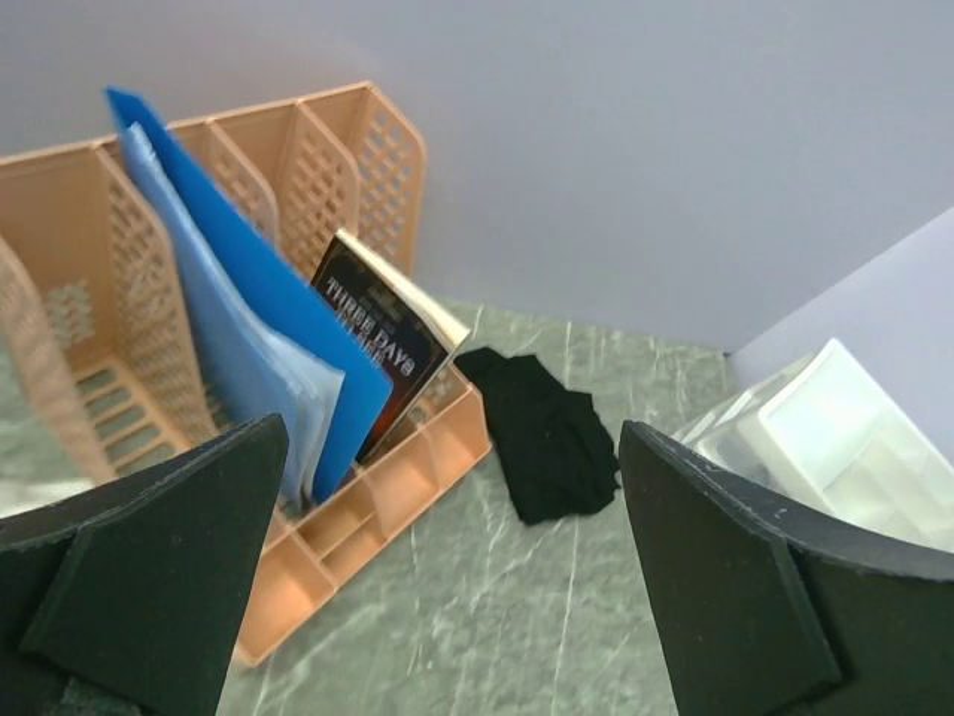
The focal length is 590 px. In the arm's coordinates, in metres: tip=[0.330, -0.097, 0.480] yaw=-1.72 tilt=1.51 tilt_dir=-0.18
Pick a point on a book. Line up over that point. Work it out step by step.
Book: at (409, 334)
Going straight down, the gripper lands at: (229, 670)
Offset right in the image ≈ 0.067 m
Offset up in the image ≈ 0.244 m
Image right, in the arm's axes = (cos(yaw), sin(yaw)) = (cos(-1.72), sin(-1.72)) = (-0.149, -0.989)
Image up, in the arm's axes = (-sin(yaw), cos(yaw)) = (0.989, -0.149)
Move = offset right × image right + offset up × image up = 0.067 × (-0.149, -0.989) + 0.244 × (0.989, -0.149) = (0.231, -0.103) m
Target = tip + move = (0.330, -0.097) + (0.231, -0.103) = (0.561, -0.200) m
Distance to move = √(0.231² + (-0.103)²) = 0.253 m
Lined up before moving (within 0.02 m)? 0.253 ≥ 0.02, so no
